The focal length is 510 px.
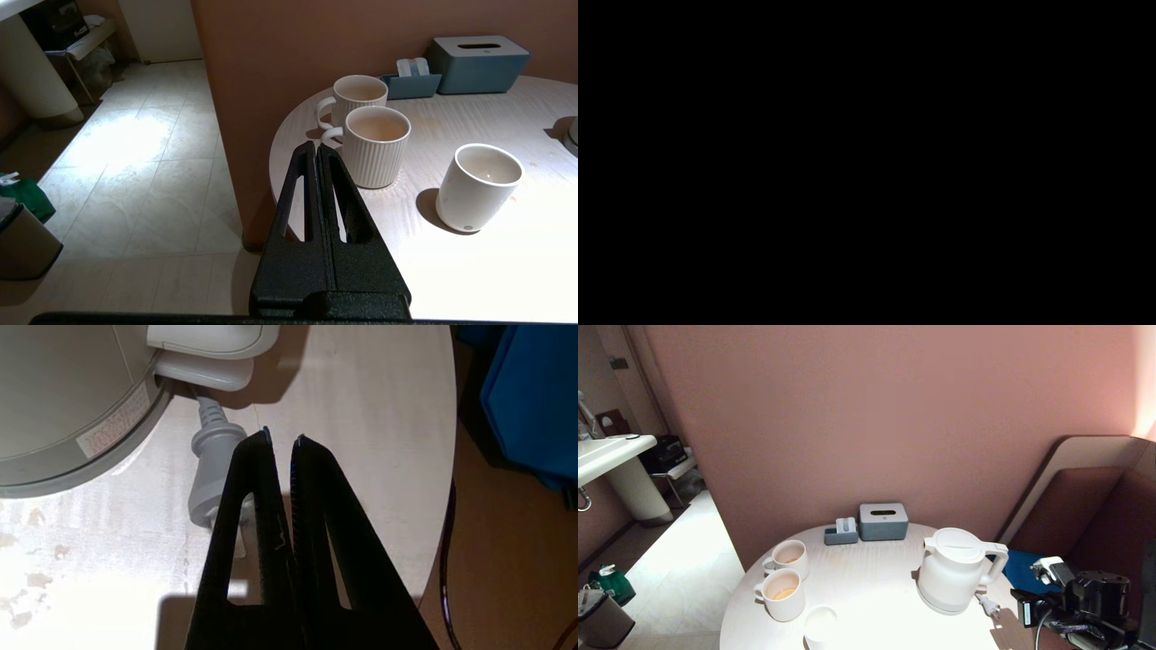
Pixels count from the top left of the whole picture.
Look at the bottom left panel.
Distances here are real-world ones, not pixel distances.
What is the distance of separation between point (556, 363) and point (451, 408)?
0.31 m

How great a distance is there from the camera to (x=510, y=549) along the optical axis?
1.836ft

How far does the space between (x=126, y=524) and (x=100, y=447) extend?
0.04m

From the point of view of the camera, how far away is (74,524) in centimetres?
21.7

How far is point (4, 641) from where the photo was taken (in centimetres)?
20.1

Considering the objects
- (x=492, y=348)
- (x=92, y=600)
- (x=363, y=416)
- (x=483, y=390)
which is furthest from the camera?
(x=492, y=348)

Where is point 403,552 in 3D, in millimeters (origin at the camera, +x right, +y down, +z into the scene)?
(51, 29, 238)

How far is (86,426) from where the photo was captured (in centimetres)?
18.6

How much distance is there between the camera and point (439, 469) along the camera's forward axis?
0.25 metres

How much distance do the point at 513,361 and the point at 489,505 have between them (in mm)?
155

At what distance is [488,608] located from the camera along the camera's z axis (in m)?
0.54

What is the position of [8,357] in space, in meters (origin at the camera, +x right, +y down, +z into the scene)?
(-0.077, -0.036, 0.133)

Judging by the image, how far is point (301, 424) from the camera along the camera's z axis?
9.46 inches

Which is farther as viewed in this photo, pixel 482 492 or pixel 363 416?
pixel 482 492

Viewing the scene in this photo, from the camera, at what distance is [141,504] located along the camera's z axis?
0.733ft

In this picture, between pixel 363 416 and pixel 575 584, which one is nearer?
pixel 363 416

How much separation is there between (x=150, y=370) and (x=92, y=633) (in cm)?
11.0

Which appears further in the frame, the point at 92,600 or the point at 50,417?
the point at 92,600

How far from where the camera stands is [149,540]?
21.8 cm

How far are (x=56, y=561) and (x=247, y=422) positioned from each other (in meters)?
0.10

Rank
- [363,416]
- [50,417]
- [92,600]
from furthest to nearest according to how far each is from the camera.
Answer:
[363,416]
[92,600]
[50,417]

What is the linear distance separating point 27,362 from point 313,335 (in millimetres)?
149

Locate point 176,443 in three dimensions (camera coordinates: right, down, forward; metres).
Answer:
(-0.053, -0.020, 0.236)
